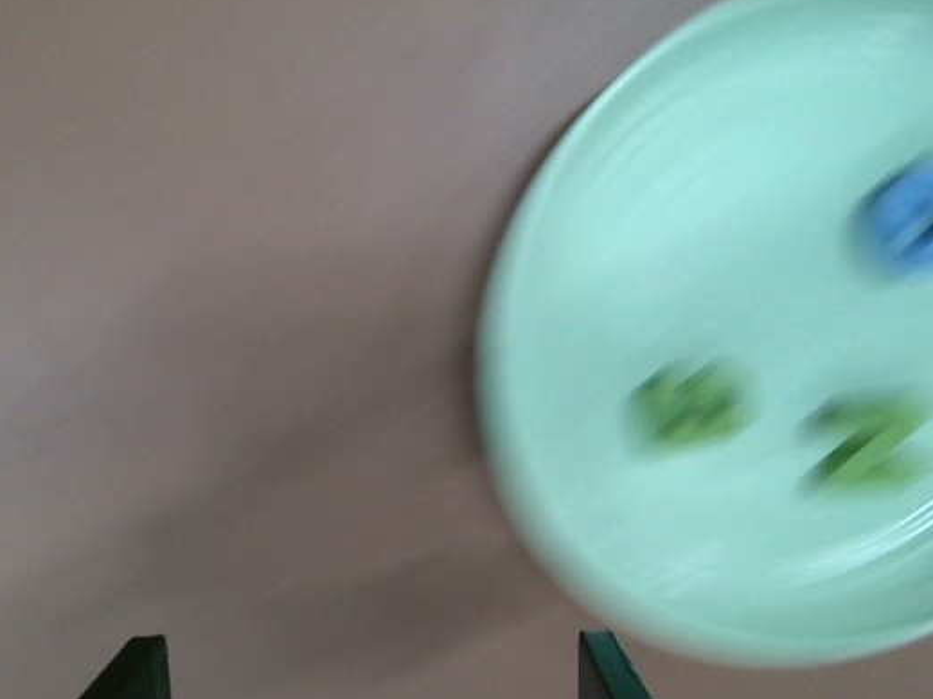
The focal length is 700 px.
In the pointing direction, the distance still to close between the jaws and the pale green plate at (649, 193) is 0.05 metres.
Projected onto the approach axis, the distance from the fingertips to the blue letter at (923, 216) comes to 0.05 metres.
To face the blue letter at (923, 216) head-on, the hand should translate 0.16 metres right and 0.11 metres up.
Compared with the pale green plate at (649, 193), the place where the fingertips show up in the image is lower.
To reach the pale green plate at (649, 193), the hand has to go right.
